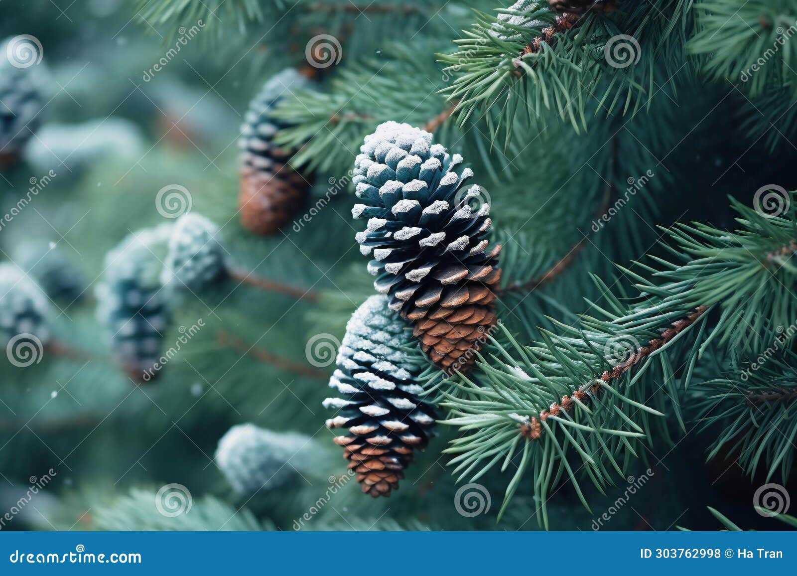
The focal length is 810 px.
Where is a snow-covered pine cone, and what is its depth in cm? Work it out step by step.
Pixel: (428, 241)
Edges: (387, 122), (468, 368)
Apparent size = √((468 − 387)² + (368 − 122)²) = 259 px
True size ≈ 9.1 cm
Distance = focal length × true size ÷ apparent size = 810 × 9.1 ÷ 259 = 28.5 cm
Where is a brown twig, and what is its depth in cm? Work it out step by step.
Pixel: (611, 375)
Edges: (522, 434), (707, 308)
Apparent size = √((707 − 522)² + (434 − 308)²) = 224 px
True size ≈ 7.3 cm
Distance = focal length × true size ÷ apparent size = 810 × 7.3 ÷ 224 = 26.4 cm
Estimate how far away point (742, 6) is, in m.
0.24
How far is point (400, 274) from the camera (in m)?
0.28
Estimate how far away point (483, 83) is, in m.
0.28
